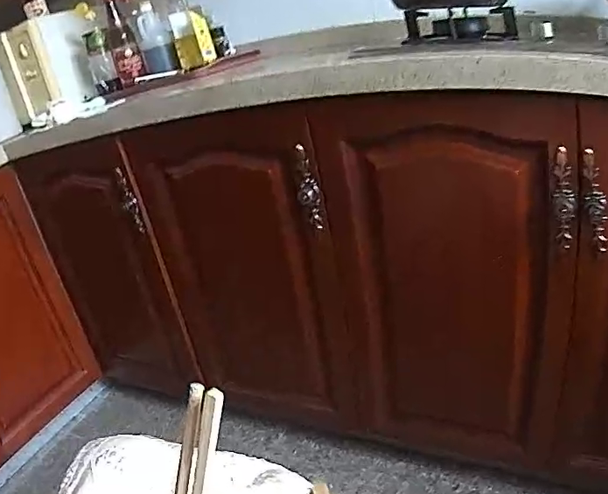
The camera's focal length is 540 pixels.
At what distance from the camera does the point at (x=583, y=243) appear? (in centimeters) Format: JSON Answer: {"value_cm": 70.6}
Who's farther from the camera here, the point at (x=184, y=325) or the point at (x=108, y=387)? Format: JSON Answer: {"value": "point at (x=108, y=387)"}
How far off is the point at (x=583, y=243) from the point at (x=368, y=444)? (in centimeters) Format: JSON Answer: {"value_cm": 68.0}
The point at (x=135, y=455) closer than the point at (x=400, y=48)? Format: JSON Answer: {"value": true}
